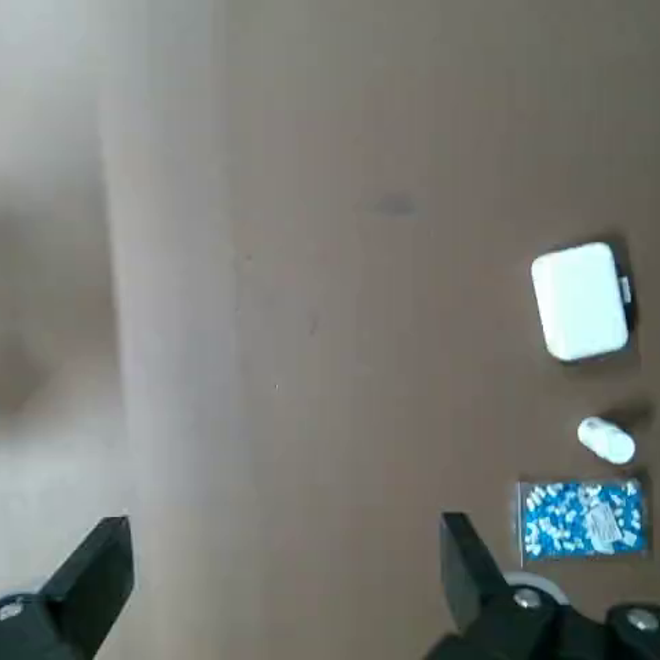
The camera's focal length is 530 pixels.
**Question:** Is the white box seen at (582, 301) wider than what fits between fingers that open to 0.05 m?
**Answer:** Yes.

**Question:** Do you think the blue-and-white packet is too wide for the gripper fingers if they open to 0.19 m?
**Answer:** No.

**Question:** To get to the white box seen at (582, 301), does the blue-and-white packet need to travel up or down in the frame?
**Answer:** up

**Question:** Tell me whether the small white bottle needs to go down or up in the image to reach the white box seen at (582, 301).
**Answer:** up

